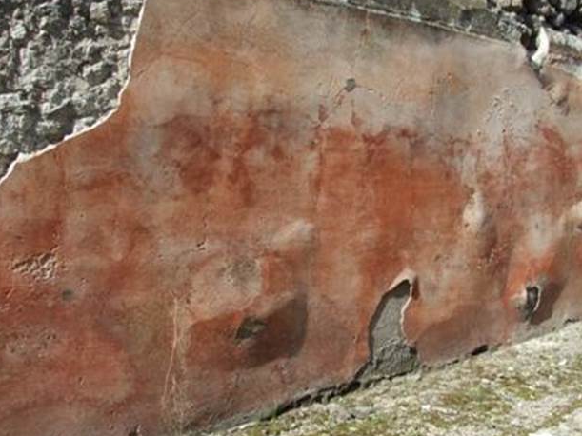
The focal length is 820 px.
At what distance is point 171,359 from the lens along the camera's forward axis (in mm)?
2129

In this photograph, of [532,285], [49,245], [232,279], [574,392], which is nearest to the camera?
[49,245]

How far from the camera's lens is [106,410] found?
79.7 inches

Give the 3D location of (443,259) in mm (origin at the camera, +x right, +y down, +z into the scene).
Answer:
(531, 145, 2817)

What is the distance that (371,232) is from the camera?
8.37 feet

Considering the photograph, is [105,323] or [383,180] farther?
[383,180]

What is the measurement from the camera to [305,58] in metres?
2.34

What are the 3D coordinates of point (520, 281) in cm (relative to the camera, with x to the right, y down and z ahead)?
(91, 25, 317)

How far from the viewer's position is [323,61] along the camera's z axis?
7.85ft

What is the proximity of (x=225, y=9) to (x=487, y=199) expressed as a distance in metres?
1.31

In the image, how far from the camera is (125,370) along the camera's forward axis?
2.05 m

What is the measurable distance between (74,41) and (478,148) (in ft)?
5.04

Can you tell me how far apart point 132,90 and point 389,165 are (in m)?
0.92

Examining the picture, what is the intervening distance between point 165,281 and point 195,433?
0.43m

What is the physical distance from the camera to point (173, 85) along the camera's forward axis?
2.06 m

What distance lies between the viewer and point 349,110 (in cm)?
247

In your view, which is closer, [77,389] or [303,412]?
[77,389]

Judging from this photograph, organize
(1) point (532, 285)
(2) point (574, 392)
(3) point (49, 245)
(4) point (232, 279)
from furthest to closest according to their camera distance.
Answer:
(1) point (532, 285) > (2) point (574, 392) > (4) point (232, 279) > (3) point (49, 245)

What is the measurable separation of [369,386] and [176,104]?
3.74 ft

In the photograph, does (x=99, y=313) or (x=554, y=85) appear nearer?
(x=99, y=313)

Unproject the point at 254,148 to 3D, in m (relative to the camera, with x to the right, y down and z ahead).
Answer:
(-0.10, -0.19, 2.24)

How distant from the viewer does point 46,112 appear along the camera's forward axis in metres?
1.90

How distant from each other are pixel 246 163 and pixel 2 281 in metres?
0.70
